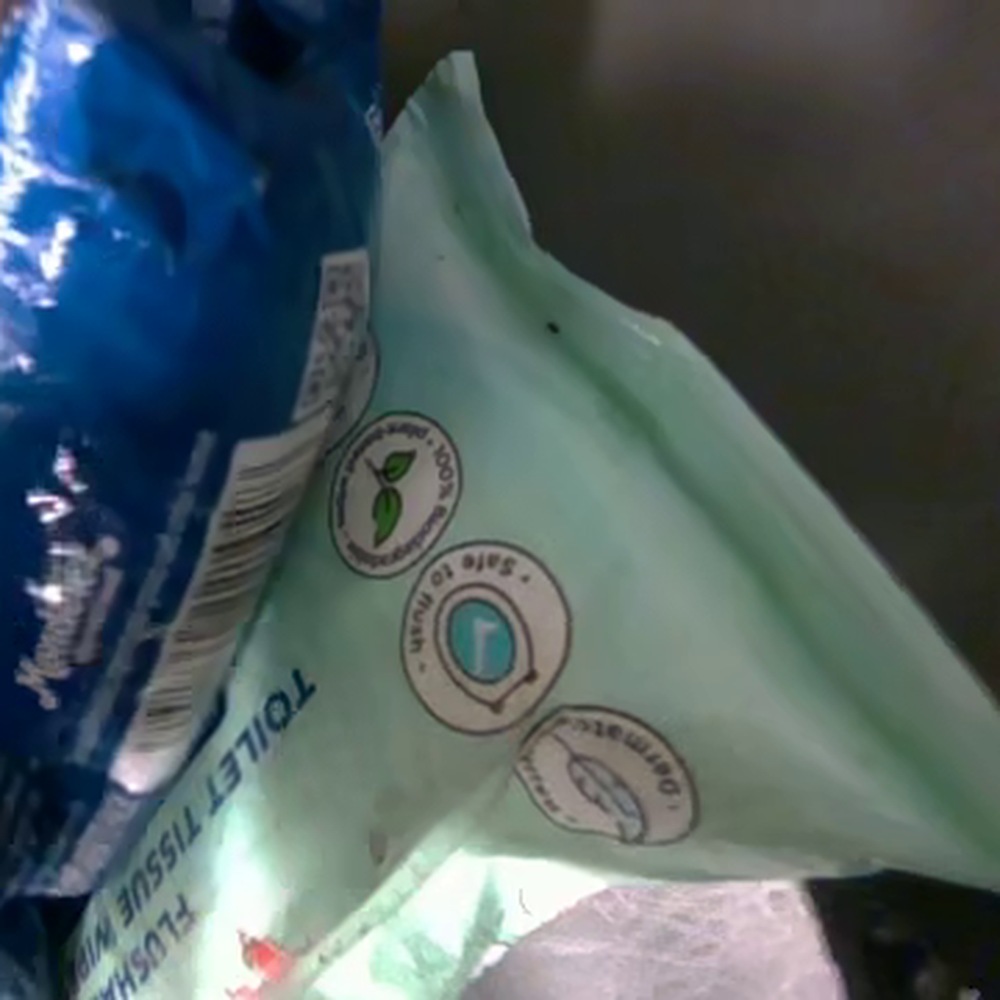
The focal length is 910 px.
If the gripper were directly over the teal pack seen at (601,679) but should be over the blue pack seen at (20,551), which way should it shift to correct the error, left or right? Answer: left
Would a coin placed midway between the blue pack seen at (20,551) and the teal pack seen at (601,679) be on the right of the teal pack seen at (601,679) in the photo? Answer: no
